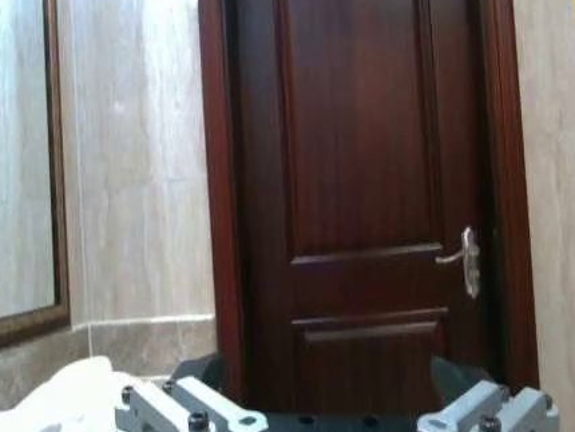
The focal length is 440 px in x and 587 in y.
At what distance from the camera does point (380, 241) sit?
4.055ft

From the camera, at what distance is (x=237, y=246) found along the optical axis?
1.185 m

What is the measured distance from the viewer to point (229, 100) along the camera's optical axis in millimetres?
1194

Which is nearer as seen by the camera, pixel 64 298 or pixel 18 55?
pixel 64 298

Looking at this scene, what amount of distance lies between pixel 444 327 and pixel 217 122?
0.763 metres

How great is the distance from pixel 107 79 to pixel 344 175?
711 mm

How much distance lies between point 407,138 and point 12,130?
1146 mm

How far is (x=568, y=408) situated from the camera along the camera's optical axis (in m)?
1.048

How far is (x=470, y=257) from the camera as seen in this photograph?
1.181 metres

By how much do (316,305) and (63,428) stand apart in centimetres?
67.5

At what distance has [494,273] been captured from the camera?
1152 millimetres

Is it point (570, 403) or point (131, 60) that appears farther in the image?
point (131, 60)

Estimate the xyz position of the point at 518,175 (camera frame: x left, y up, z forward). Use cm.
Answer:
(-58.4, 7.7, 107.2)

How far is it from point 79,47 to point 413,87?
97.0 cm

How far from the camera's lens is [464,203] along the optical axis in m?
1.198

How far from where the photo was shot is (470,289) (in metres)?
1.184

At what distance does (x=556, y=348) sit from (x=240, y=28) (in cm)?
109.2

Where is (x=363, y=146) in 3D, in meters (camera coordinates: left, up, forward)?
(-0.219, 0.152, 1.248)

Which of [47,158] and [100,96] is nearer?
[47,158]

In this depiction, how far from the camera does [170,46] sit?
1.244 meters

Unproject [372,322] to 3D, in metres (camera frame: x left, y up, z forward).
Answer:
(-0.244, -0.230, 1.235)
